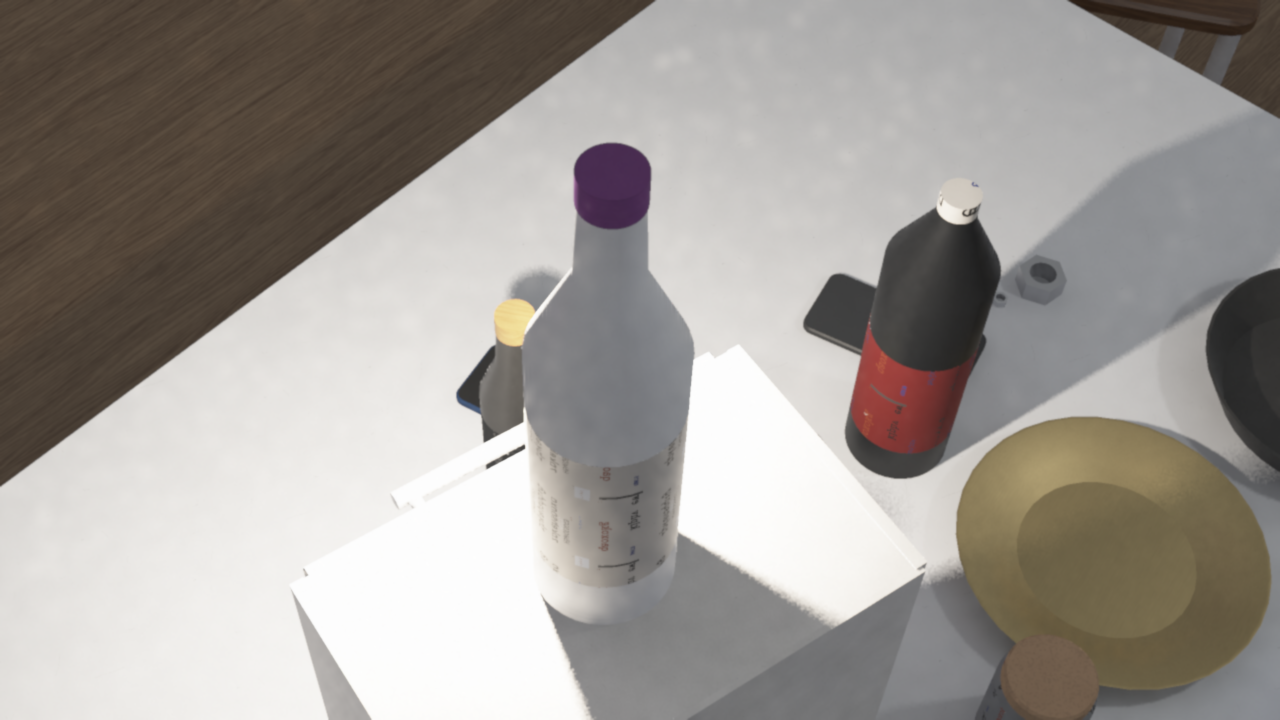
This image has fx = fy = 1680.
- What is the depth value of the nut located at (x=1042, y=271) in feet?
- about 5.1 feet
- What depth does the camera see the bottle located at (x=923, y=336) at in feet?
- about 4.1 feet
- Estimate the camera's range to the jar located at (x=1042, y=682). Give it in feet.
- about 3.9 feet
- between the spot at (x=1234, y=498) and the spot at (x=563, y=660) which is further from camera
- the spot at (x=1234, y=498)
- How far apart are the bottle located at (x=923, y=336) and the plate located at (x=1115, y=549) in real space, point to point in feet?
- about 0.9 feet
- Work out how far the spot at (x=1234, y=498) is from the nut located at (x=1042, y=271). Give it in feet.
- about 0.9 feet
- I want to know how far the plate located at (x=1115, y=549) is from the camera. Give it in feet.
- about 4.5 feet
